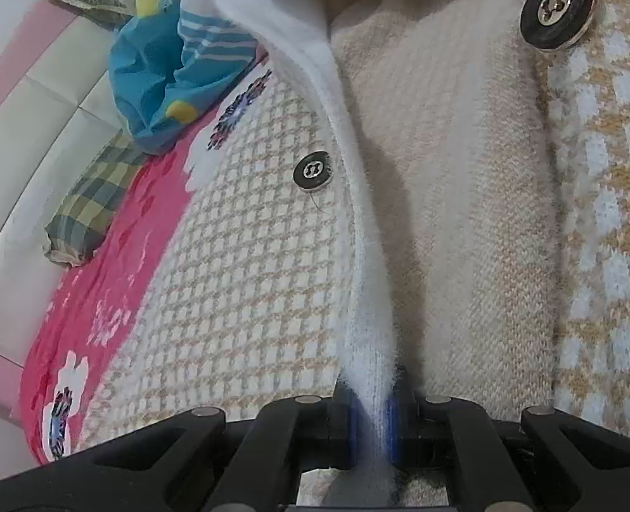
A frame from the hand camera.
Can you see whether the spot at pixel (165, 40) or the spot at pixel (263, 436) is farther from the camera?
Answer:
spot at pixel (165, 40)
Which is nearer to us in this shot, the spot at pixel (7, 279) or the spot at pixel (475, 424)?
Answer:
spot at pixel (475, 424)
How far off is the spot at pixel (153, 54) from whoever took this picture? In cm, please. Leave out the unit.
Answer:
70.7
